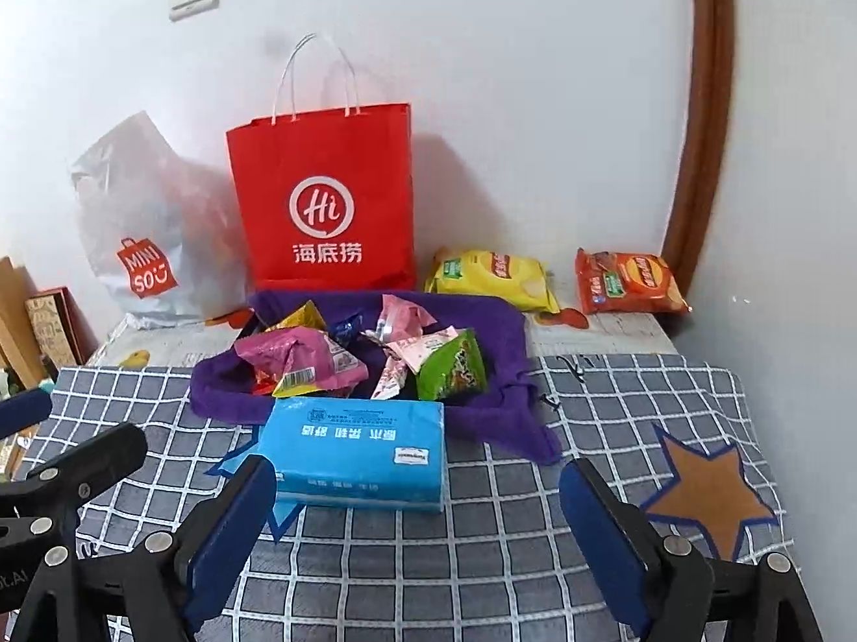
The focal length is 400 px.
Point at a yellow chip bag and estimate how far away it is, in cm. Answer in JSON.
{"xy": [473, 273], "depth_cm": 55.7}
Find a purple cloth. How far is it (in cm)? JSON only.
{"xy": [498, 416], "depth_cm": 36.6}
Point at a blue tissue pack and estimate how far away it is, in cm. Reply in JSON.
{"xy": [372, 454], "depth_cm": 30.5}
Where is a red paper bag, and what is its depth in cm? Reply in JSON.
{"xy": [325, 197], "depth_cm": 46.3}
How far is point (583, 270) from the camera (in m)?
0.59
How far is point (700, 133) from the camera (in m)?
0.45
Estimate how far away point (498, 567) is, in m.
0.28
